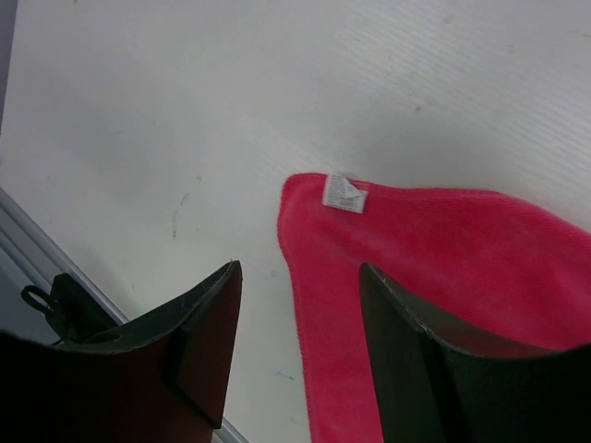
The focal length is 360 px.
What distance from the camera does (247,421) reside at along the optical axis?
0.979ft

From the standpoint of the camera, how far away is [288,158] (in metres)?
0.236

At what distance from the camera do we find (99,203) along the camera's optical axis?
1.094ft

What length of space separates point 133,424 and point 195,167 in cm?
23.2

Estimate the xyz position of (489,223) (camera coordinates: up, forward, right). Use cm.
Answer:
(0.2, 18.4, 9.5)

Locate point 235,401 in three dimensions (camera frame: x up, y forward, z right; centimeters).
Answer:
(-14.5, 30.1, -5.7)

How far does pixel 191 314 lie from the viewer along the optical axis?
91 millimetres

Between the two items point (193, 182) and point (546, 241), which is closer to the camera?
point (546, 241)

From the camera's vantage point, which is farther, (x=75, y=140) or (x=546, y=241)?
(x=75, y=140)

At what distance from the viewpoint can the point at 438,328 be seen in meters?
0.084

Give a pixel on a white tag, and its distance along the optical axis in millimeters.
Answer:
(343, 194), 218 millimeters

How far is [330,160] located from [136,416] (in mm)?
184

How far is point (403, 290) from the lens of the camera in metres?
0.115

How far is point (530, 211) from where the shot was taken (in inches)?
6.83

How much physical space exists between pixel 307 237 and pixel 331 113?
79 millimetres

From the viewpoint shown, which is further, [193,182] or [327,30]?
[193,182]

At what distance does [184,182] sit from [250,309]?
0.110m

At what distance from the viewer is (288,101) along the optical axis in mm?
228
